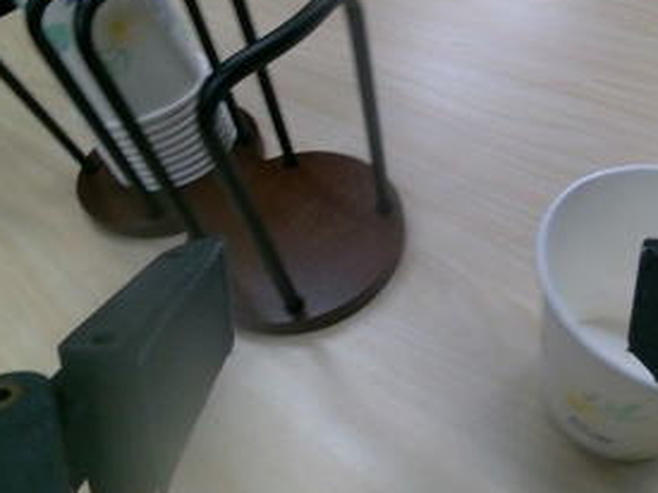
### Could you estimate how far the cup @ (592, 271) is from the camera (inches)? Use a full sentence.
From the lens, the cup @ (592, 271) is about 7.2 inches away.

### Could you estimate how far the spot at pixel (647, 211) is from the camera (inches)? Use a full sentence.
From the lens, the spot at pixel (647, 211) is about 6.2 inches away.

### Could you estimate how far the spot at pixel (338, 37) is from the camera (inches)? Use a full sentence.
From the lens, the spot at pixel (338, 37) is about 14.8 inches away.

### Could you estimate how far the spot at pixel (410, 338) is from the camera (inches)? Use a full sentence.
From the lens, the spot at pixel (410, 338) is about 8.5 inches away.

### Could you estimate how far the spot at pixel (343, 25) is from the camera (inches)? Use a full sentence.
From the lens, the spot at pixel (343, 25) is about 15.2 inches away.

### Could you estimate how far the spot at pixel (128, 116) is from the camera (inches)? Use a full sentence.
From the lens, the spot at pixel (128, 116) is about 8.0 inches away.

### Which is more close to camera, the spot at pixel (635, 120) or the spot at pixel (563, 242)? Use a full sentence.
Of the spot at pixel (635, 120) and the spot at pixel (563, 242), the one in front from the camera's view is the spot at pixel (563, 242).

